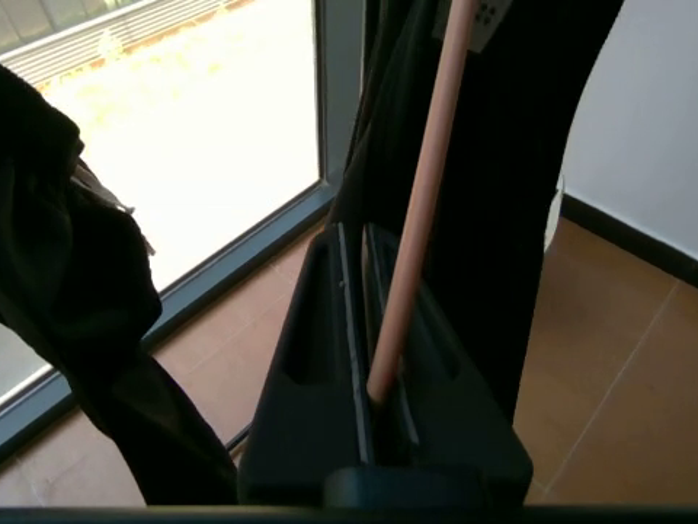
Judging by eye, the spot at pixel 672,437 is 1.15m from the camera.
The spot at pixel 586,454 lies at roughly 1.13m from the camera.
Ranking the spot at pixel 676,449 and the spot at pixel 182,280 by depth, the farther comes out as the spot at pixel 182,280.
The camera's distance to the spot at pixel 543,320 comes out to 1.36m.
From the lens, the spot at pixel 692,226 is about 1.31m away.
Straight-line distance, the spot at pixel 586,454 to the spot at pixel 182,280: 1.15m.
